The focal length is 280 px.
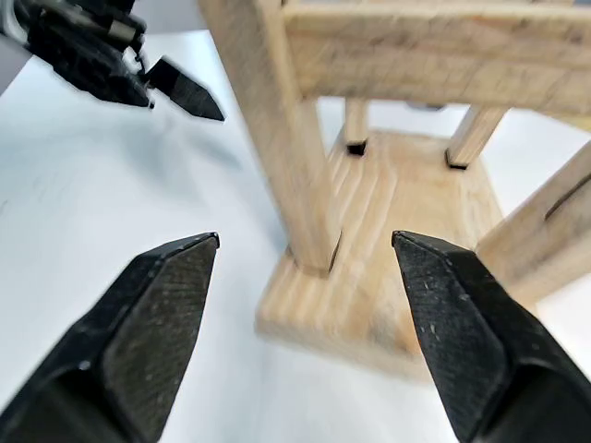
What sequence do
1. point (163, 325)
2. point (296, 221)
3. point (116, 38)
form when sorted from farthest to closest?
1. point (116, 38)
2. point (296, 221)
3. point (163, 325)

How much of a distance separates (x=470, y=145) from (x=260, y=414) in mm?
239

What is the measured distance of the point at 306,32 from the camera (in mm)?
75

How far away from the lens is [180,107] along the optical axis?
24.4 centimetres

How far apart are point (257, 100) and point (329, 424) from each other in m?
0.14

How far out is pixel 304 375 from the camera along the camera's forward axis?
0.14 meters

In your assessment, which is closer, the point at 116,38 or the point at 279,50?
the point at 279,50

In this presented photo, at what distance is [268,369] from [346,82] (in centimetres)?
13.2

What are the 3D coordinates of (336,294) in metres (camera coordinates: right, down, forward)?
(0.020, 0.035, 0.156)

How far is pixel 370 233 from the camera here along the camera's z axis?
0.19 meters

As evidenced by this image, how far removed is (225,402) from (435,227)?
6.51 inches

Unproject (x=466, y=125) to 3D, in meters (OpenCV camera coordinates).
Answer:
(0.135, -0.086, 0.229)

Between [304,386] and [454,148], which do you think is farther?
[454,148]

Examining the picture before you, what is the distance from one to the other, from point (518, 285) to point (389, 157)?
0.550ft

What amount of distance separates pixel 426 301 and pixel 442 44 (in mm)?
65

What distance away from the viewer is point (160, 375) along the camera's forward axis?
0.208ft

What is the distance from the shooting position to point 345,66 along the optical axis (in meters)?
0.08

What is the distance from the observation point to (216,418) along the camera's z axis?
0.415ft

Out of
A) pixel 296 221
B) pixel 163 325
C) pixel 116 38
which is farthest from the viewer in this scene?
pixel 116 38

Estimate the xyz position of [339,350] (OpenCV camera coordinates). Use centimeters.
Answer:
(2.0, 6.2, 14.6)

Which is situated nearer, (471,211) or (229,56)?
(229,56)

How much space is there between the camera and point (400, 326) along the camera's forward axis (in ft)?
0.47

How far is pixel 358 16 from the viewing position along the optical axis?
6.9 cm
